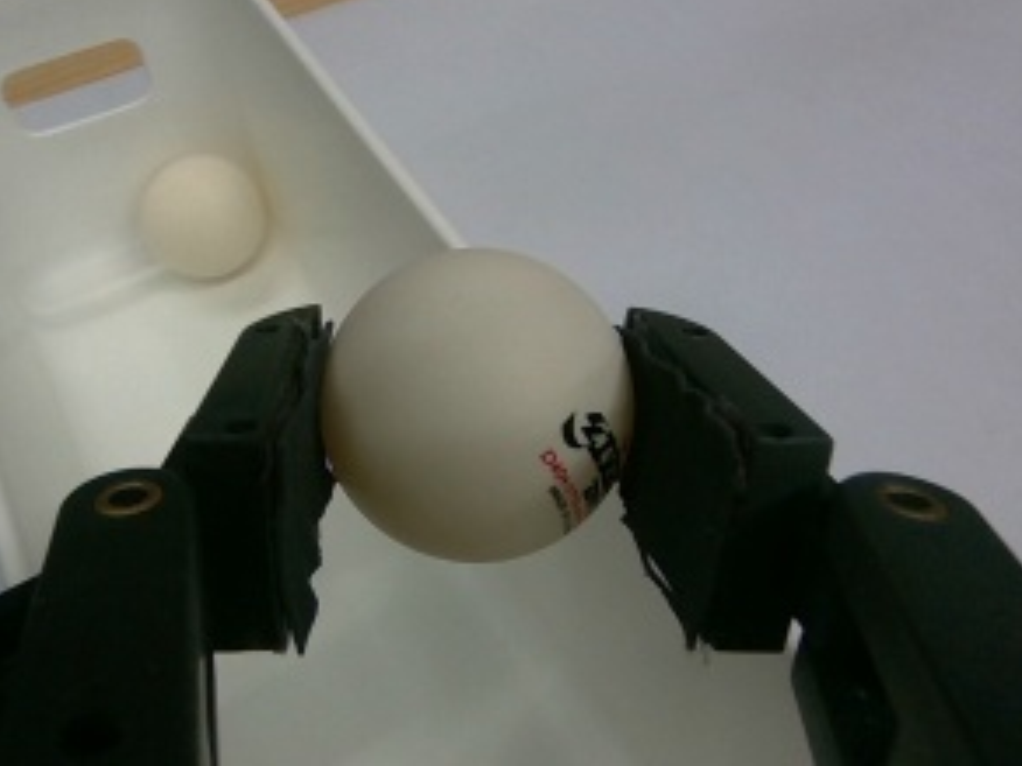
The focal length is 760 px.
**Which way, up or down in the image, would the white ping-pong ball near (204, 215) have to slide to end up at the white plastic bin near (78, 337)?**
down

**Is the white ping-pong ball more than 20mm in width?**
yes

**Which horizontal direction should the white plastic bin near (78, 337) be moved so that it is in the centre of the image, not off to one side?**
right

**Considering only horizontal position, should the white ping-pong ball be moved right or left to be centred in the frame?**
right

